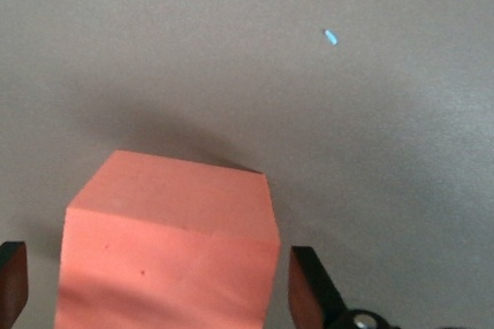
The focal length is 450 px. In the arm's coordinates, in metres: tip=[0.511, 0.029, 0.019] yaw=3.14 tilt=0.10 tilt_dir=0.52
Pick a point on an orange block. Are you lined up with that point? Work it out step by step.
Orange block: at (172, 243)
Spot straight below the gripper: (158, 267)
Gap right in the image ≈ 0.010 m
Gap up in the image ≈ 0.026 m
Image right, in the arm's axes = (cos(yaw), sin(yaw)) = (cos(3.14), sin(3.14)) = (-1.000, 0.002)
Image up, in the arm's axes = (-sin(yaw), cos(yaw)) = (-0.002, -1.000)
Move = gap right · image right + gap up · image up = 0.010 · (-1.000, 0.002) + 0.026 · (-0.002, -1.000) = (-0.010, -0.026) m
Target = tip + move = (0.511, 0.029) + (-0.010, -0.026) = (0.501, 0.003) m
Distance to move = √((-0.010)² + (-0.026)²) = 0.028 m
Lined up (within 0.02 m)? 0.028 ≥ 0.02, so no
